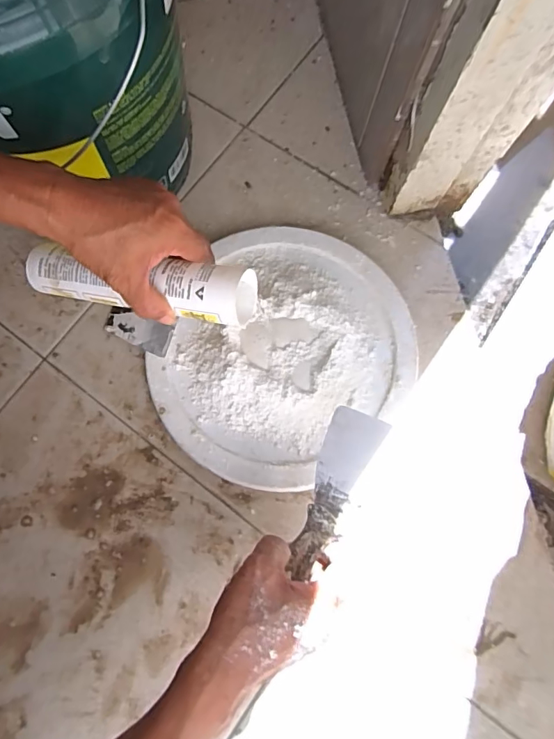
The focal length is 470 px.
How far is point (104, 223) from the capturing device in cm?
31.7

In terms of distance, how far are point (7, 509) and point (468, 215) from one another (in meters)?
0.720

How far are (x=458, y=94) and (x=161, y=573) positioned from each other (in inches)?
21.18

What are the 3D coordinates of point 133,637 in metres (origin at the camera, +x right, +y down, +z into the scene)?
(-0.150, 0.273, 0.483)

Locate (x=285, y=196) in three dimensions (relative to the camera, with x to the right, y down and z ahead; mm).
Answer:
(9, -227, 598)

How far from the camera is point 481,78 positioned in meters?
0.390

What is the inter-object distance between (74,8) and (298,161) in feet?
1.240

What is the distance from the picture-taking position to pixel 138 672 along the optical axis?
476mm

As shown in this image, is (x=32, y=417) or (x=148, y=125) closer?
(x=148, y=125)

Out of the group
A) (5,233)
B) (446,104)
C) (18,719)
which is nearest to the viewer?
(446,104)

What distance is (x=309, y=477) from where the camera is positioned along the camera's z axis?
0.501m

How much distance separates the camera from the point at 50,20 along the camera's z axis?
0.264m

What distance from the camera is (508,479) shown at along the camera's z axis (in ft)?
1.787

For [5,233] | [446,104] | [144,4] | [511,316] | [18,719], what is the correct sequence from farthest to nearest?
[511,316]
[5,233]
[18,719]
[446,104]
[144,4]

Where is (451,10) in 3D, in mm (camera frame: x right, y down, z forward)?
(139, -290, 372)

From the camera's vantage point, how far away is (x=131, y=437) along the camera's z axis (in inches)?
20.57

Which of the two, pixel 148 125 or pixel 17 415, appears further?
pixel 17 415

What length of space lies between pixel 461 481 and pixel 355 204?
35.4cm

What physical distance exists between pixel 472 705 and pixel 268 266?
1.615 ft

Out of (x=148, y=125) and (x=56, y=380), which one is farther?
(x=56, y=380)

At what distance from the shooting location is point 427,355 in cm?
55.6

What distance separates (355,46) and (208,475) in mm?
557

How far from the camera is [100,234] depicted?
1.045 feet
